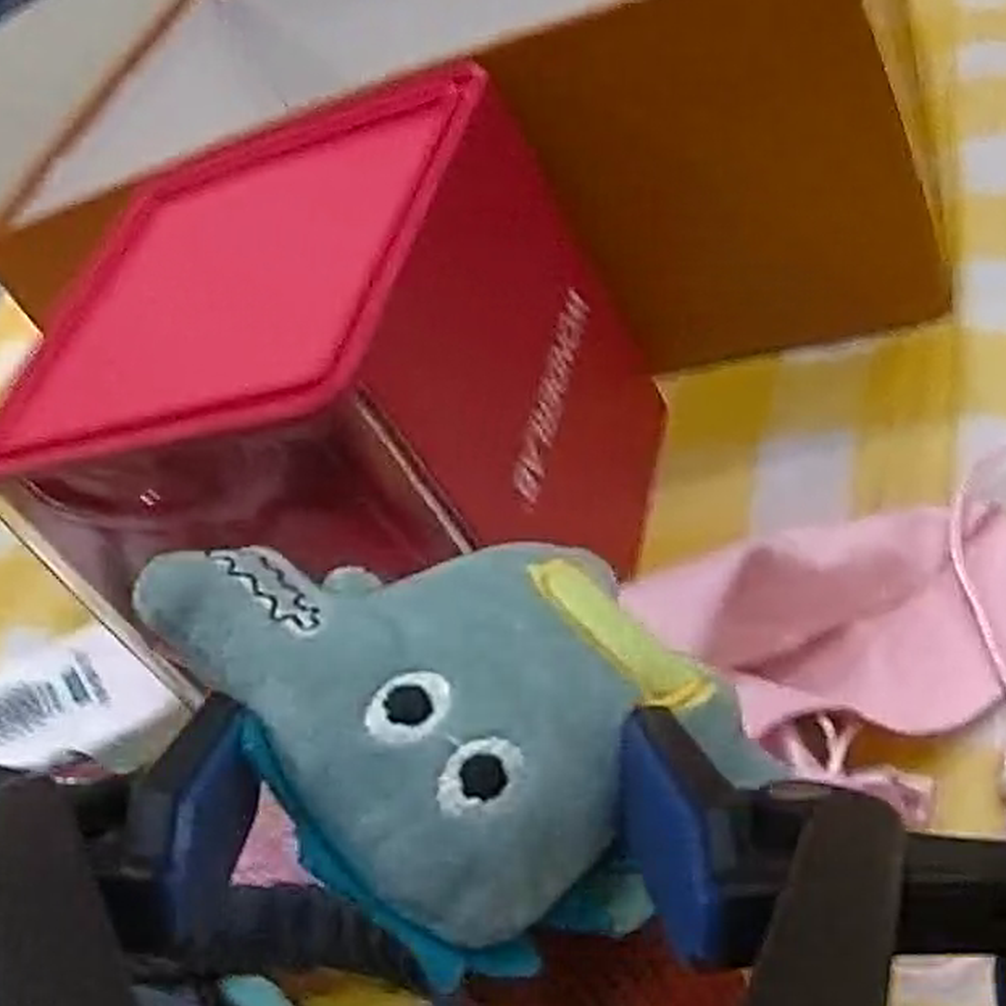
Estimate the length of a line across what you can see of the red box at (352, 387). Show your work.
True size ≈ 15.2 cm
Edge pixels: (14, 523), (602, 288)
Size in pixels = √((602 - 14)² + (523 - 288)²) = 633 px
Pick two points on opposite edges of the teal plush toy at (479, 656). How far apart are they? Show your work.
True size ≈ 5.2 cm
Edge pixels: (298, 840), (583, 551)
Size in pixels = √((583 - 298)² + (840 - 551)²) = 406 px
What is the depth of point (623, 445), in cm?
30.2
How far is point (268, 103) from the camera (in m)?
0.538
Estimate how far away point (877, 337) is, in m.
0.311
